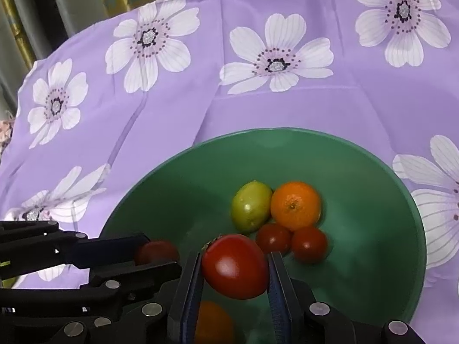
Input: Where would the green bowl at pixel (370, 275) land, bottom or top, once the image is given a quarter-turn counterclockwise?
Output: top
Input: Pulling a blind down over this picture from the top, which disappears first: the bright tomato at pixel (234, 265) or the green fruit at pixel (251, 200)?
Output: the green fruit
Input: A scan reads the image's pixels row by row starting from the bottom. Which does it reach first, the bright tomato at pixel (234, 265) or the green fruit at pixel (251, 200)?
Output: the bright tomato
